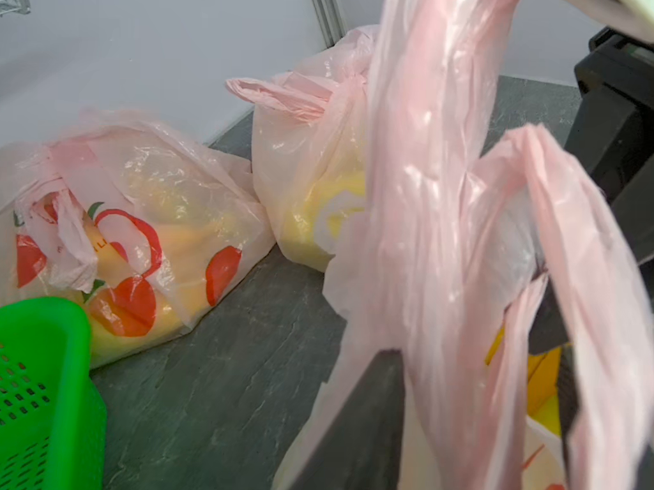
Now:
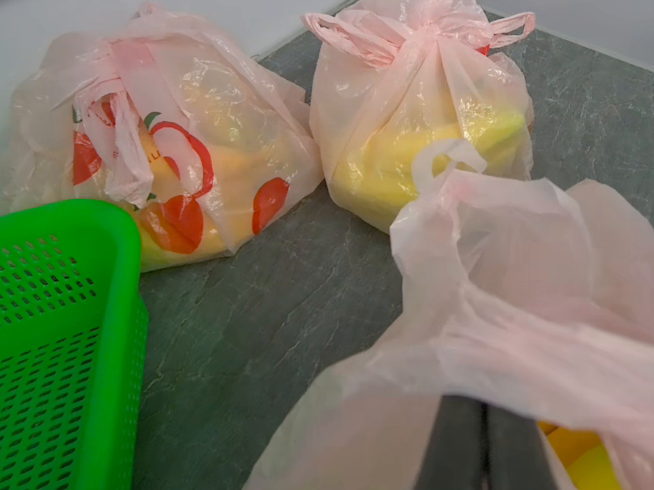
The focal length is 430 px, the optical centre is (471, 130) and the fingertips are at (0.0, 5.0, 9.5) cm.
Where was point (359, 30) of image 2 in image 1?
[284, 89]
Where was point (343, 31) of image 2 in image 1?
[267, 90]
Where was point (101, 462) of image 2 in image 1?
out of view
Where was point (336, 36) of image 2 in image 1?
[260, 95]
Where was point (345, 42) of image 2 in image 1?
[268, 99]
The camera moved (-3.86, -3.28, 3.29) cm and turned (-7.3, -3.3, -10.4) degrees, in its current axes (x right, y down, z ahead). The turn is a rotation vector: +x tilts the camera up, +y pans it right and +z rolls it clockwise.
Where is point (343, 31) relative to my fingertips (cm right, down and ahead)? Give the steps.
Same point in image 1: (267, 90)
Lens distortion: small
Without the rotation = (267, 90) rotated by (7.3, 3.3, 10.4) degrees = (307, 1)
Shift in x = 307 - 343 = -36 px
Pixels from centre = 307 - 471 = -164 px
Depth = (focal length * move right - pixels from centre * move ahead) / shift = (430 * (-3.86) - (-164) * 3.29) / (-36) = (-1659.8 - (-539.56)) / (-36) = -1120.24 / (-36) = 31.1 cm
Right of the camera ~ -9.2 cm
Down from the camera ~ -6.7 cm
From the fingertips = (right, down, depth) - fingertips = (-9.2, -6.7, 31.1) - (0.0, 5.0, 9.5) = (-9.2, -11.7, 21.6) cm
Between the fingers? no
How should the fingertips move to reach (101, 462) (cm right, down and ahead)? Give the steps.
Same point in image 1: out of view, so can't triangulate
Estimated depth ~ 22.0 cm
Right of the camera ~ -19.0 cm
Down from the camera ~ 16.0 cm
From the fingertips = (right, down, depth) - fingertips = (-19.0, 16.0, 22.0) - (0.0, 5.0, 9.5) = (-19.0, 11.0, 12.5) cm
Between the fingers? no
